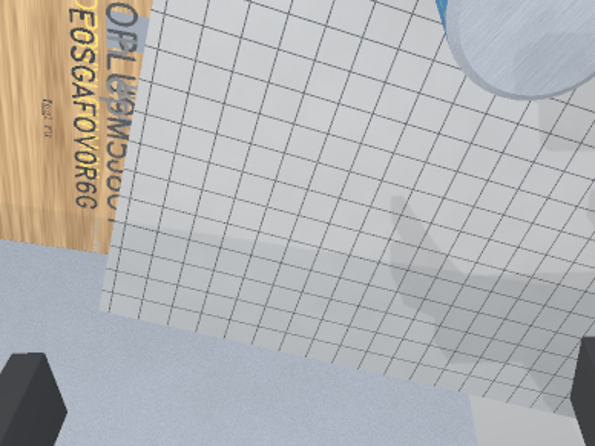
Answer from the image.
what is distance between the surface at (112, 126) and the surface at (184, 348)
(Unit: metres) A rough figure will do. Answer in a sentence. From the surface at (112, 126) to the surface at (184, 348) it is 0.41 metres.
what is distance between the surface at (404, 190) and the surface at (414, 74)
(Unit: metres) A rough figure will do. Answer in a sentence. From the surface at (404, 190) to the surface at (414, 74) it is 0.08 metres.
what is distance between the surface at (370, 331) and the surface at (534, 108)
(Unit: metres) A rough figure will do. Answer in a sentence. From the surface at (370, 331) to the surface at (534, 108) it is 0.19 metres.
